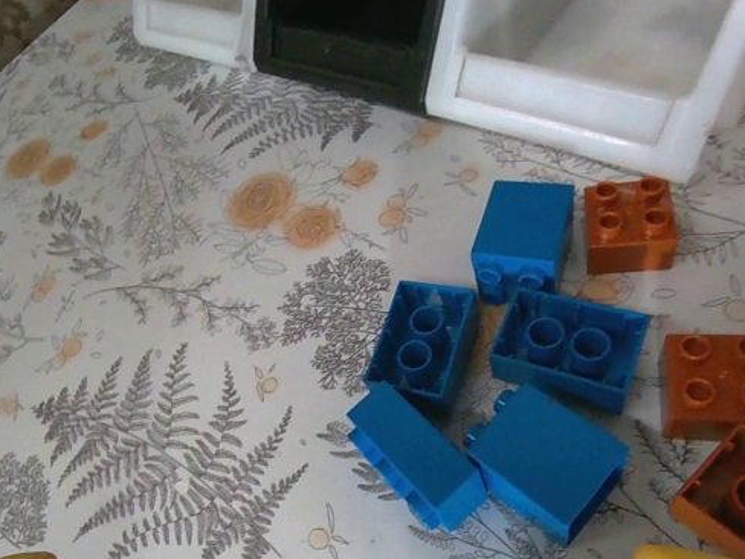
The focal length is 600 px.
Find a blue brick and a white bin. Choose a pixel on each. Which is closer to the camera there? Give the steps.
Blue brick: pixel (417, 460), depth ≈ 19.7 cm
White bin: pixel (203, 23), depth ≈ 36.3 cm
Depths: 19.7 < 36.3
Closer to the camera: blue brick
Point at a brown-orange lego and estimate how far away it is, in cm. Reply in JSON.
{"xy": [722, 379], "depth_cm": 19.1}
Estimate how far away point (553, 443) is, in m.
0.186
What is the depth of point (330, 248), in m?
0.297
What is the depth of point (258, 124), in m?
0.364
